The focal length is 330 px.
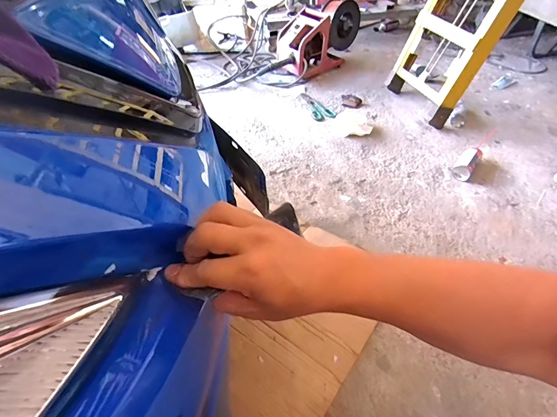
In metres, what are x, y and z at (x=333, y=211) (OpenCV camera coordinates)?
(0.191, 0.009, 1.141)

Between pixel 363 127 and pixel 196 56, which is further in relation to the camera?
pixel 196 56

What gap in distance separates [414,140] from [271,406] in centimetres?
123.4

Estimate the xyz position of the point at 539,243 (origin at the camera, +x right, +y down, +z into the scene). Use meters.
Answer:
(0.824, 0.111, 1.037)

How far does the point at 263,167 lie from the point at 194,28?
123.1 cm

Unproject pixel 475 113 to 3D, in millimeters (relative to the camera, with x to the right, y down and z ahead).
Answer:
(962, -468, 1608)

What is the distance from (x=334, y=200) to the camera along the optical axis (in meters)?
1.19

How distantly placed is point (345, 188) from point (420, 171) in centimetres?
33.0

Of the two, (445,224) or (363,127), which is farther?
(363,127)

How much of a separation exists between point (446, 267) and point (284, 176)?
1.03m

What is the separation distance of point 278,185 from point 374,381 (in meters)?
0.73

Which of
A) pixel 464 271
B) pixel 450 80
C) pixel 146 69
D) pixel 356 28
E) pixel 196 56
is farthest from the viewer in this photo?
pixel 196 56

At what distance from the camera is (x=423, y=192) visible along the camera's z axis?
122.9cm

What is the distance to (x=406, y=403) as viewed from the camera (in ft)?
2.38

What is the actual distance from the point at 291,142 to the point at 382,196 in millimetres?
481

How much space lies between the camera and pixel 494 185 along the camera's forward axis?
125.9 cm

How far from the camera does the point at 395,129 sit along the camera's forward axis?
156.7 centimetres

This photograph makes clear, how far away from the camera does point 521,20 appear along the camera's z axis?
2.18 m

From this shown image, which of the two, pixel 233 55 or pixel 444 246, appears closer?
pixel 444 246

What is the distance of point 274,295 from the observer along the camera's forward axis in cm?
24.2

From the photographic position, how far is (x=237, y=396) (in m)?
0.71

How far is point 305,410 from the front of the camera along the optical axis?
0.71m

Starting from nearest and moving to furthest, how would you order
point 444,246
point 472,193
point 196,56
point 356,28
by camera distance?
point 444,246 → point 472,193 → point 356,28 → point 196,56
